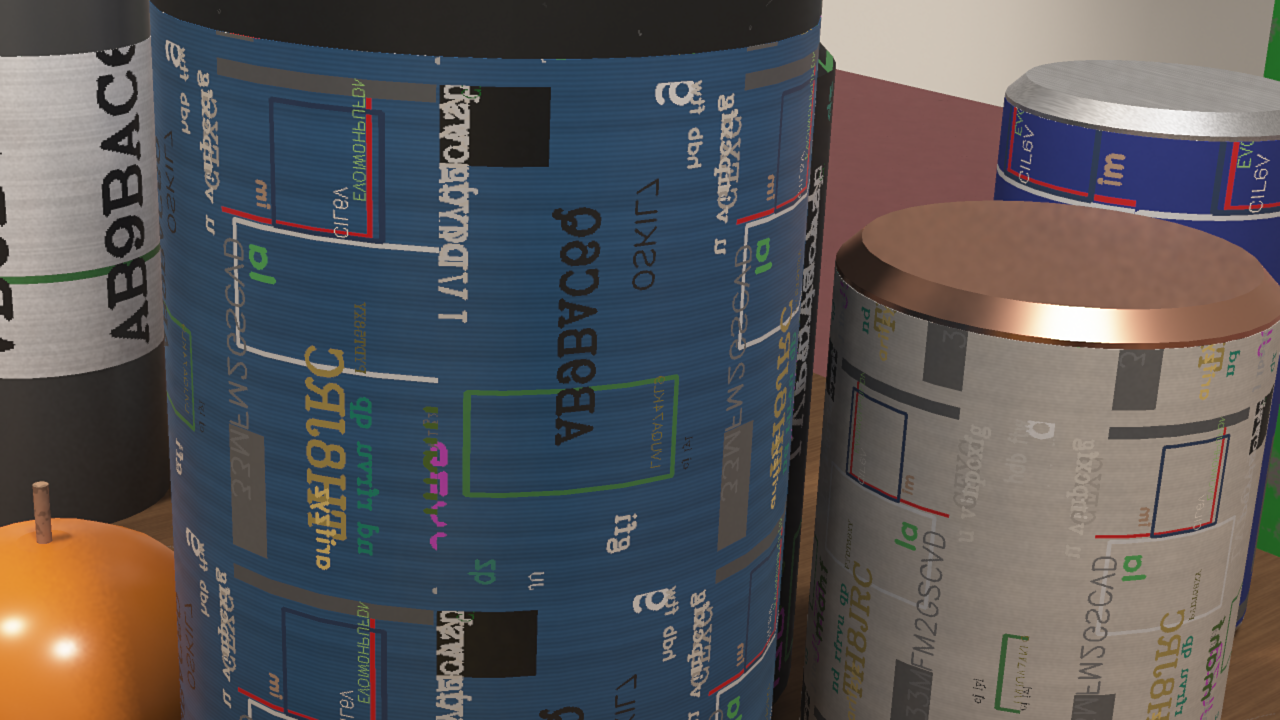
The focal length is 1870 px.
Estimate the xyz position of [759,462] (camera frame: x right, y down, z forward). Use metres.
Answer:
(0.016, 0.014, 0.247)

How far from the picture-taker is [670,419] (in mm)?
230

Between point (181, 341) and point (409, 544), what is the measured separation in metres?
0.042

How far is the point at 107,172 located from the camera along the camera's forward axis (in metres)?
0.431

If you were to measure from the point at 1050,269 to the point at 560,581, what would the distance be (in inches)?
4.40

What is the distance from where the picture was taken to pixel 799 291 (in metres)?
0.252

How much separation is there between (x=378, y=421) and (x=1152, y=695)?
14.7 centimetres

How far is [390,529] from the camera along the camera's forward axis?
0.227 meters

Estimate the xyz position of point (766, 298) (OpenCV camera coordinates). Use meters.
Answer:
(0.016, -0.008, 0.239)

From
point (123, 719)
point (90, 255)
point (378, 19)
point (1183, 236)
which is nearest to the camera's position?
point (378, 19)

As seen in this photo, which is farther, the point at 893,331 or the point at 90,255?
the point at 90,255

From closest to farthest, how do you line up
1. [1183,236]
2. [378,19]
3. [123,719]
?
1. [378,19]
2. [123,719]
3. [1183,236]

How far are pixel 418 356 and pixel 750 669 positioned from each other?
0.235 ft

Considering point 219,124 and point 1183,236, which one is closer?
point 219,124

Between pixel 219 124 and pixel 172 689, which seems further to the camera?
pixel 172 689

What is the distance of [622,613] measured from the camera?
23.6 cm

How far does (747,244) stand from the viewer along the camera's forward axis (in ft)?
0.760

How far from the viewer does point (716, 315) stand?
0.231 m

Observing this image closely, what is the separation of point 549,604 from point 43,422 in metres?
0.245

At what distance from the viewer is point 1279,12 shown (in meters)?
2.023

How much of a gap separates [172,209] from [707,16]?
73 millimetres

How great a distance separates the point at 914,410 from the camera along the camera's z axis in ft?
0.965

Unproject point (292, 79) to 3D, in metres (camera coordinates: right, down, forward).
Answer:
(-0.040, -0.032, 0.213)
